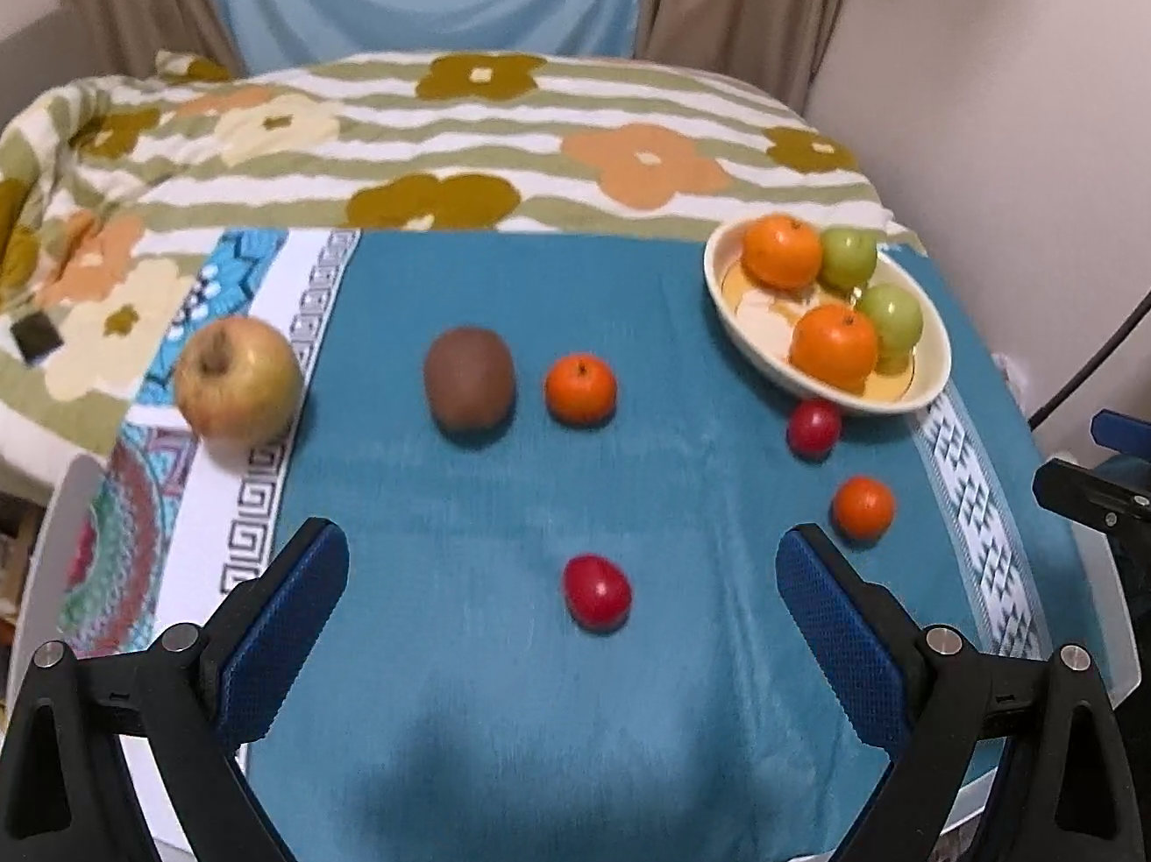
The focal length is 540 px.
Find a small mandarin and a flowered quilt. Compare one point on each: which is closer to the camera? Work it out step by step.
Small mandarin: at (581, 388), depth ≈ 28.2 cm
Flowered quilt: at (482, 137), depth ≈ 86.8 cm
Comparison: 28.2 < 86.8
Answer: small mandarin
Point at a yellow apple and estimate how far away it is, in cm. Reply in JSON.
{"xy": [238, 380], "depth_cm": 22.8}
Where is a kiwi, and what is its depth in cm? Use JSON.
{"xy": [471, 380], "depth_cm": 27.1}
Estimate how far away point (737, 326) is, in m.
0.311
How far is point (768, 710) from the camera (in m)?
0.201
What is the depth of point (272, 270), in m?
0.358
